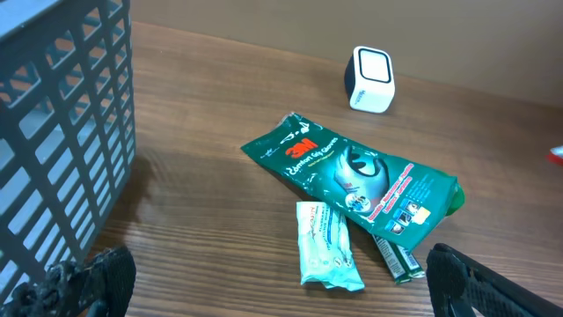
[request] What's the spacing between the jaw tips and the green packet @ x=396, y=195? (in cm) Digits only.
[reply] 30.7
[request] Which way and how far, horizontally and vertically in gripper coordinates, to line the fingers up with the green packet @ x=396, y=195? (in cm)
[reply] 14.5 to the right, 12.9 down
